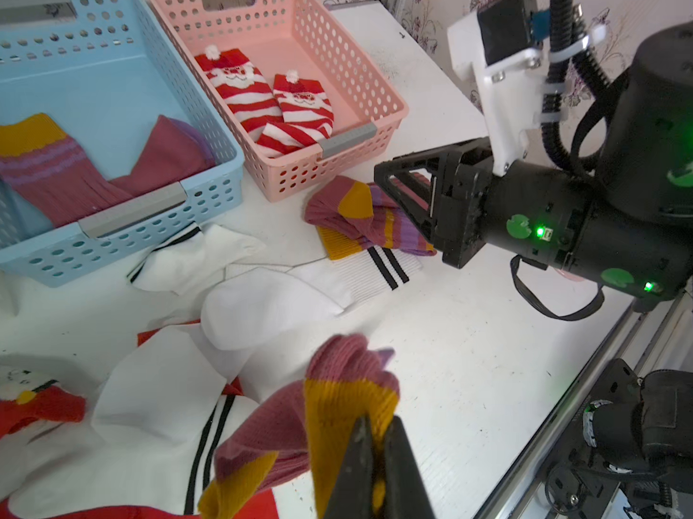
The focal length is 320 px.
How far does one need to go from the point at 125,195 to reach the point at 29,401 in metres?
0.181

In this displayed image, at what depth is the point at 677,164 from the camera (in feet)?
0.375

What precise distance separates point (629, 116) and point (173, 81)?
472 mm

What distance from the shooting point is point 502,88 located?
0.175m

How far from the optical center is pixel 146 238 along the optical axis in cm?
34.7

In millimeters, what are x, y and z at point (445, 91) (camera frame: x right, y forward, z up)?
(186, 574, 294)

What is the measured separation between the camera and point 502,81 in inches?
6.85

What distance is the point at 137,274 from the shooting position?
1.111ft

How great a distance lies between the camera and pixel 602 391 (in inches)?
14.75

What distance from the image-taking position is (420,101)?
547 mm

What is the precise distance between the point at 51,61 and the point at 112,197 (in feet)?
0.716

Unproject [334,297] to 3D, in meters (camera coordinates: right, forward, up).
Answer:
(-0.012, 0.373, -0.040)

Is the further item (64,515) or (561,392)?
(561,392)

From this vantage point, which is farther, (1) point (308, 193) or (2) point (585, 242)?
(1) point (308, 193)

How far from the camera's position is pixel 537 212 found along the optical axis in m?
0.178

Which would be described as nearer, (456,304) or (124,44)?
(456,304)

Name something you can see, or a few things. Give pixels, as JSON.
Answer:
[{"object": "maroon sock", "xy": [349, 380]}]

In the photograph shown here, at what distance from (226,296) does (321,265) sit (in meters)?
0.105
